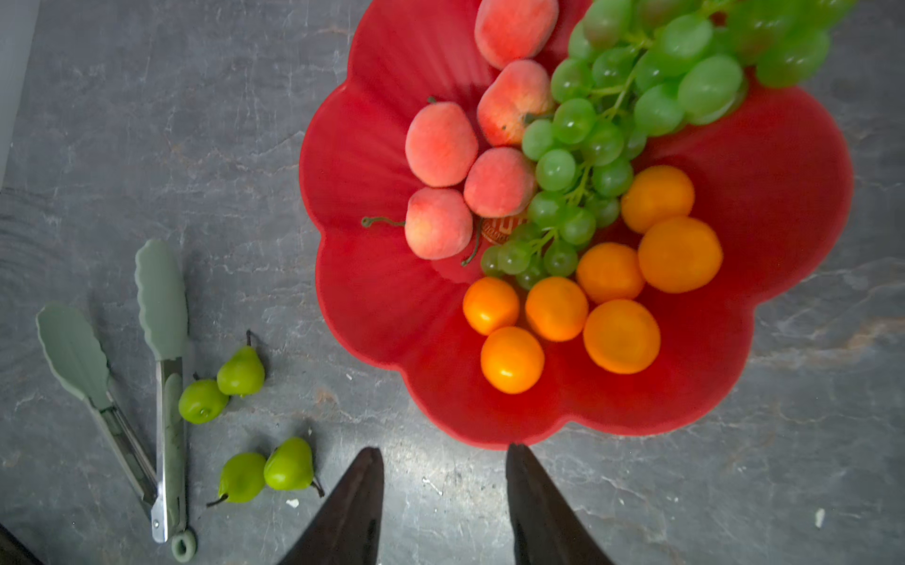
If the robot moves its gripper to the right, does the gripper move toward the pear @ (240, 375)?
No
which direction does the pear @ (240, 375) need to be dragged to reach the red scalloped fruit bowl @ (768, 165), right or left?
right
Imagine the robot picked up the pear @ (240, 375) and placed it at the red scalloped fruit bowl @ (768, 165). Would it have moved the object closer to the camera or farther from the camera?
closer
